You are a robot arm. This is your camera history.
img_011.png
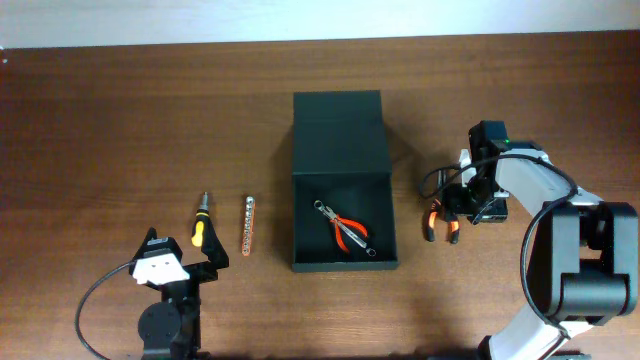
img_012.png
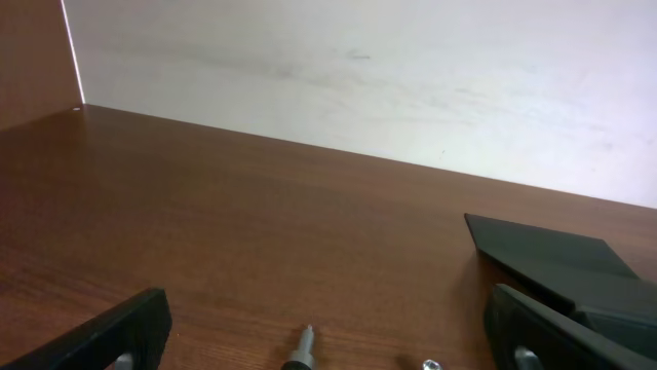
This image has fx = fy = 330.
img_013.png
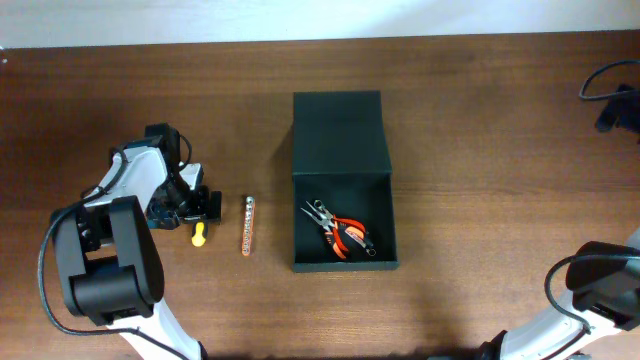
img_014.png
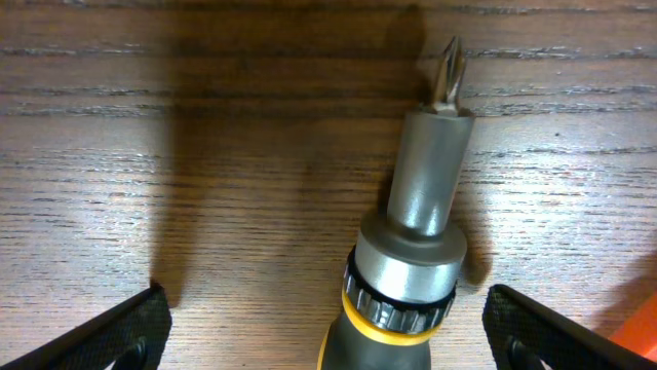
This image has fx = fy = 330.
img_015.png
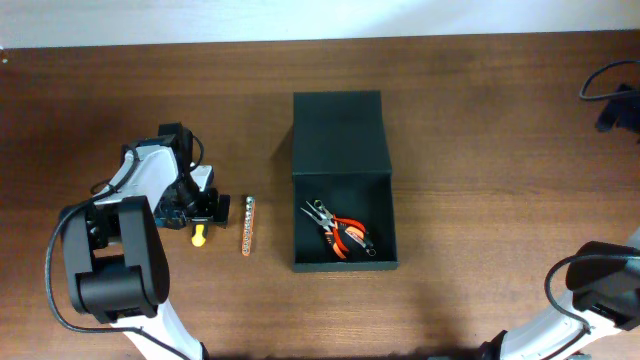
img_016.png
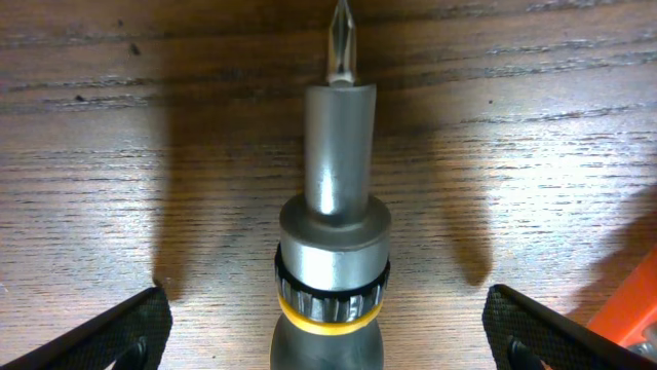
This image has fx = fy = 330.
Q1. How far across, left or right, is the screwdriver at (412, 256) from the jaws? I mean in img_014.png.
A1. right 1.7 cm

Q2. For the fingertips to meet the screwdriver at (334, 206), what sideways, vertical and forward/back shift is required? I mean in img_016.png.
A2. right 0.2 cm; up 4.2 cm; back 1.8 cm

